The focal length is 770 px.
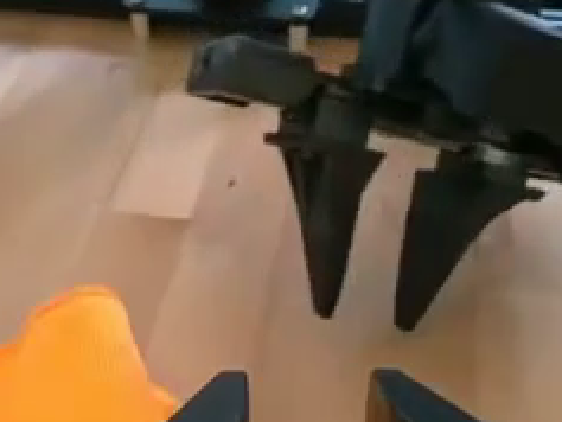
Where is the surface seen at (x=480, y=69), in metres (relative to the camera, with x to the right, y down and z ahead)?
(0.064, -0.045, 0.259)

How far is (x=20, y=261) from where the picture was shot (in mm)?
369

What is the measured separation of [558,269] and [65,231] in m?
0.243

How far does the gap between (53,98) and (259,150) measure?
0.449 ft

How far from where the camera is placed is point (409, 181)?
0.422 meters

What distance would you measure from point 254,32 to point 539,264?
0.796 ft

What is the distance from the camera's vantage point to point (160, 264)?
1.215ft

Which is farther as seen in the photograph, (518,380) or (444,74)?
(518,380)

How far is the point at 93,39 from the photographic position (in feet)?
1.722

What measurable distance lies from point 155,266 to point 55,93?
166mm

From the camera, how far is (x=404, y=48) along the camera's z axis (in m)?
0.296

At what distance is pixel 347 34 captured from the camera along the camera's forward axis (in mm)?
525

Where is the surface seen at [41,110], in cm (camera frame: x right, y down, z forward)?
(-14.5, -6.0, 46.3)

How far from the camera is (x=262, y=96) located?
275 millimetres

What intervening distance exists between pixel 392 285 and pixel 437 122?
9.0cm

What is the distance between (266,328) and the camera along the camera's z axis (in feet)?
1.124

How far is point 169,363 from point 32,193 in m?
0.140

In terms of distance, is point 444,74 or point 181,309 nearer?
point 444,74

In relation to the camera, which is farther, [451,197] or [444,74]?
[451,197]

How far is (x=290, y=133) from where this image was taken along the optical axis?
30.8cm

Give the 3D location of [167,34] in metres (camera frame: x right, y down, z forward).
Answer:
(-0.078, -0.119, 0.530)
